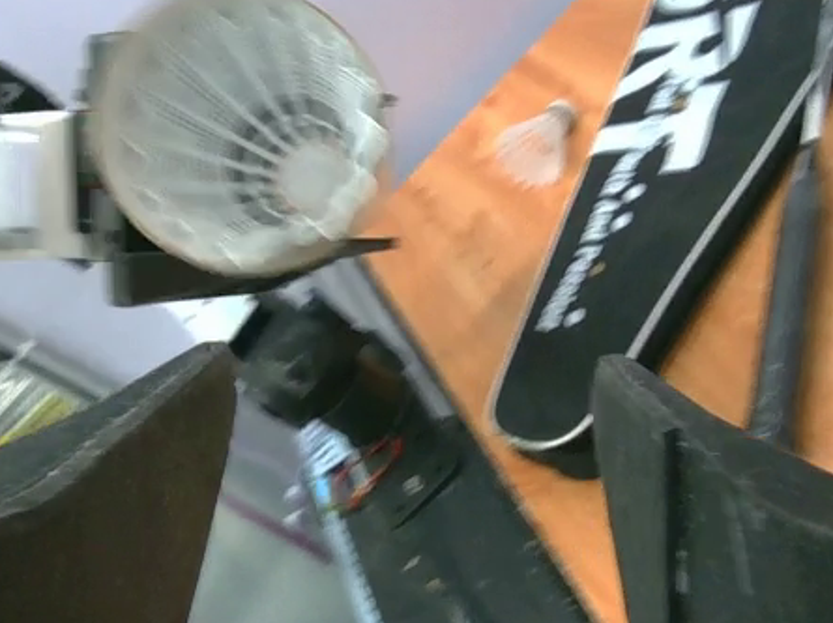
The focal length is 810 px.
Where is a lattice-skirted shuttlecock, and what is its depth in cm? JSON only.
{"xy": [530, 144], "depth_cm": 68.3}
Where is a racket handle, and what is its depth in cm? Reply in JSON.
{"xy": [785, 337], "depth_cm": 42.6}
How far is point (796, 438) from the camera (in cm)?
40.1
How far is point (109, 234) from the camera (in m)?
0.32
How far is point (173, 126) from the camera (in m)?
0.18
